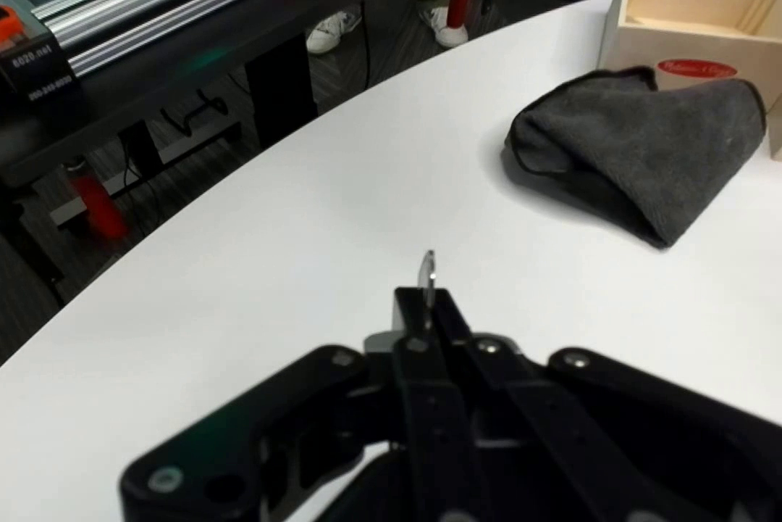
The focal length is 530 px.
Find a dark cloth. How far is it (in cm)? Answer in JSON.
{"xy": [641, 147], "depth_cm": 35.7}
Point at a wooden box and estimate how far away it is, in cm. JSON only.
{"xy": [706, 40], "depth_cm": 40.3}
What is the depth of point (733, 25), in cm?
49.7
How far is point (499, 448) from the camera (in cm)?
9.7
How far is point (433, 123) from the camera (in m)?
0.45
